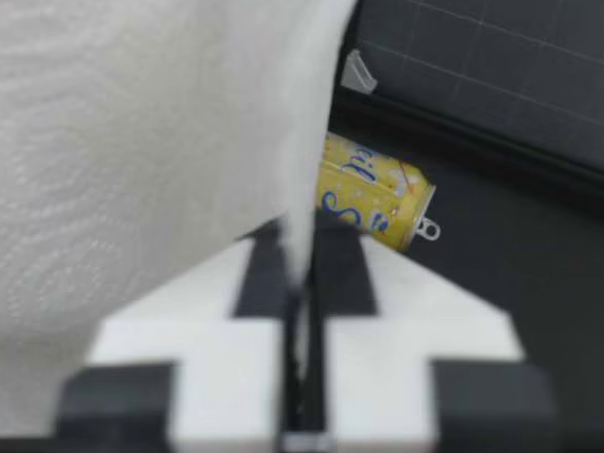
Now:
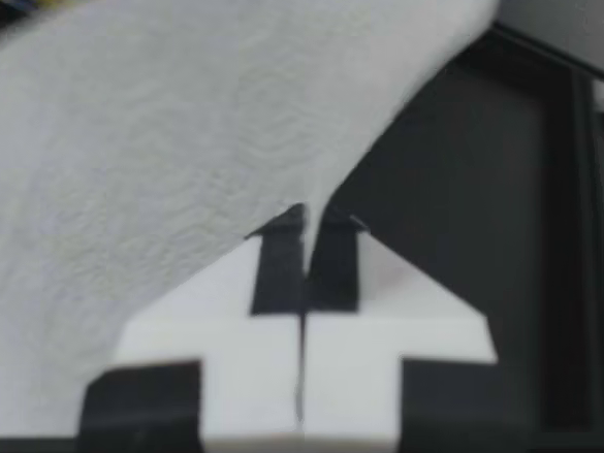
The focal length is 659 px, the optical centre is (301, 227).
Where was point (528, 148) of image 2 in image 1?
out of view
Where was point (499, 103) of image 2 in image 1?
out of view
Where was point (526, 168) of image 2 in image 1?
out of view
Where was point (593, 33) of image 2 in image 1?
out of view
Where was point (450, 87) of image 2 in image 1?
out of view
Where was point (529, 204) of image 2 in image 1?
out of view
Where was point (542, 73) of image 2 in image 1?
out of view
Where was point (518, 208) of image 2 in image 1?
out of view
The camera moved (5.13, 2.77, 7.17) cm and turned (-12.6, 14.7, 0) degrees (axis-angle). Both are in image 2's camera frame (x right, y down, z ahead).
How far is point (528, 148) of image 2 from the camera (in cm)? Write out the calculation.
Same point in image 1: out of view, so can't triangulate
Depth ~ 46.7 cm
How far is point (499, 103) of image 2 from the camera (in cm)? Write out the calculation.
Same point in image 1: out of view, so can't triangulate
Depth ~ 48.8 cm
